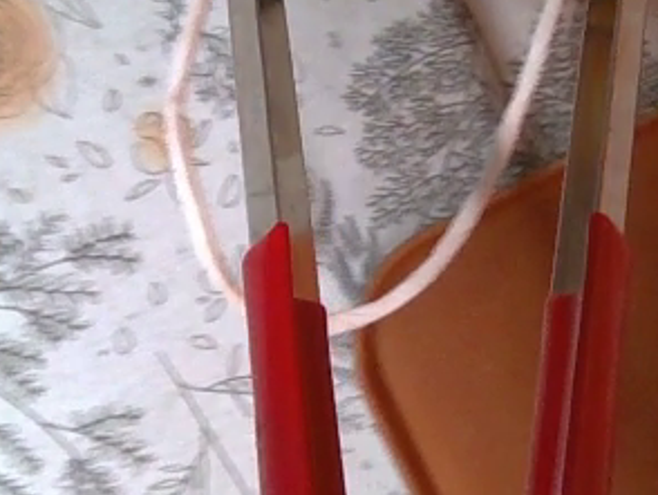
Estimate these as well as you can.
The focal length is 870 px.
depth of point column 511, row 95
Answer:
Approx. 25.6 centimeters.
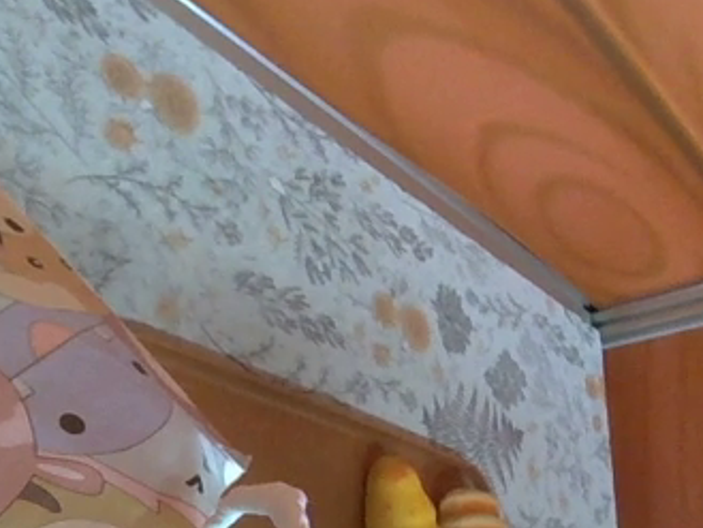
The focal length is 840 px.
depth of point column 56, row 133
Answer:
Approx. 44.5 centimeters.
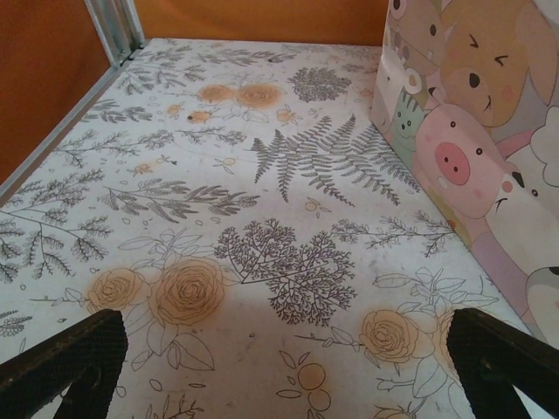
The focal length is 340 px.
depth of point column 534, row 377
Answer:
Approx. 6.4 centimeters.
